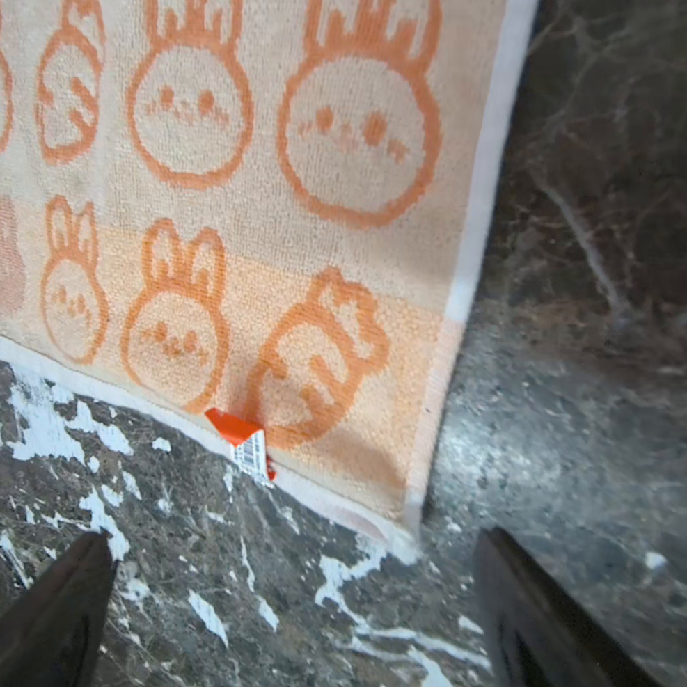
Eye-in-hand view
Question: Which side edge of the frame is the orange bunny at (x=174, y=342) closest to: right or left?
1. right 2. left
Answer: 2

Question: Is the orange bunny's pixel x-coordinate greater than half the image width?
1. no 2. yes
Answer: 1

